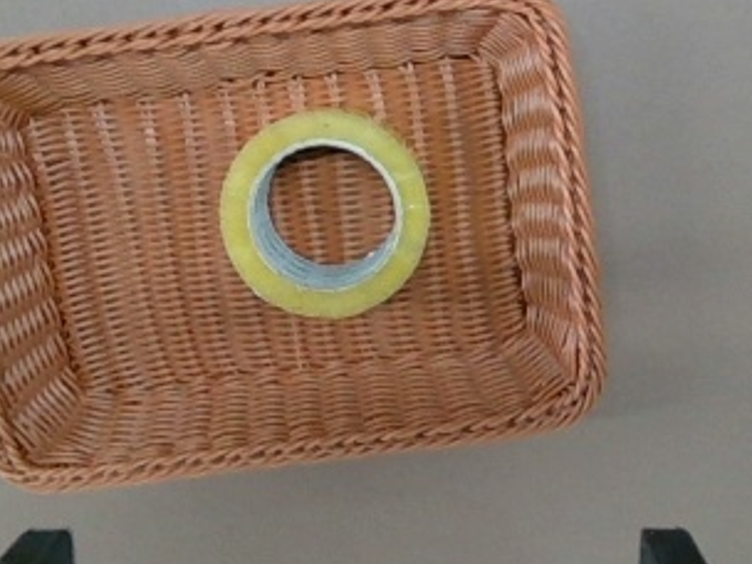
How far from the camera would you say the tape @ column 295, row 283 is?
around 523 millimeters
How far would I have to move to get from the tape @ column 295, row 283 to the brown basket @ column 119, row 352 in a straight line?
around 131 millimeters
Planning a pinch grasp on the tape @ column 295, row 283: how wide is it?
around 111 millimeters
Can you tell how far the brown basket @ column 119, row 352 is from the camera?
around 574 millimeters
